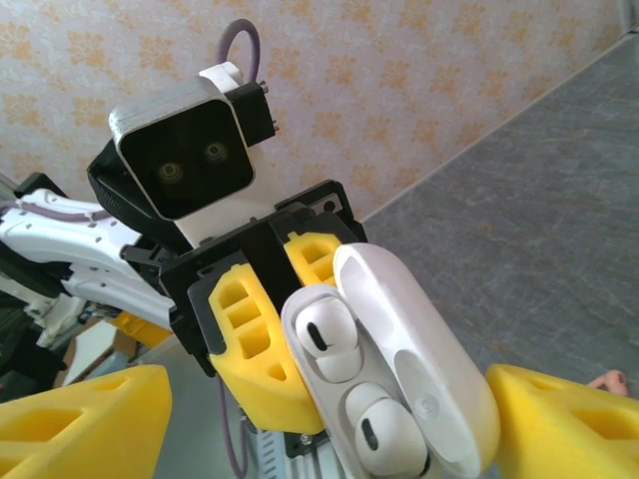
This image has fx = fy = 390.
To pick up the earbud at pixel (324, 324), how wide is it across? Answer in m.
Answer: 0.014 meters
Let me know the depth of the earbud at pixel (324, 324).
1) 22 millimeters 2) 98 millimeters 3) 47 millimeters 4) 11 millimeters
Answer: 2
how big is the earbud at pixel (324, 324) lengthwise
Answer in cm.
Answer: 2.1 centimeters
